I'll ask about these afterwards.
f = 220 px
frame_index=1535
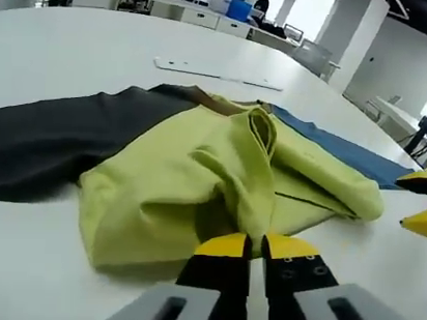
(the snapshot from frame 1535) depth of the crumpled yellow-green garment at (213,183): 12 centimetres
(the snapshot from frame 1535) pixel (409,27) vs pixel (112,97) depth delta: 236 centimetres
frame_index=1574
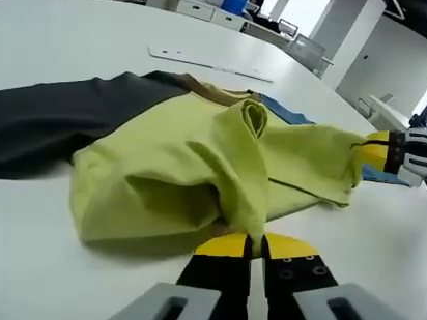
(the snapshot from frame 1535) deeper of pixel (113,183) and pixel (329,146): Pixel (329,146)
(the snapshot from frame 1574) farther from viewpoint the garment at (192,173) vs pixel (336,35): Pixel (336,35)
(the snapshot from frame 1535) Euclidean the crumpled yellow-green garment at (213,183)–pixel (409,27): 558 centimetres
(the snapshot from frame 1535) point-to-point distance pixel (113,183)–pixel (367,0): 470 centimetres
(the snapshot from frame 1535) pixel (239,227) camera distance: 12 centimetres
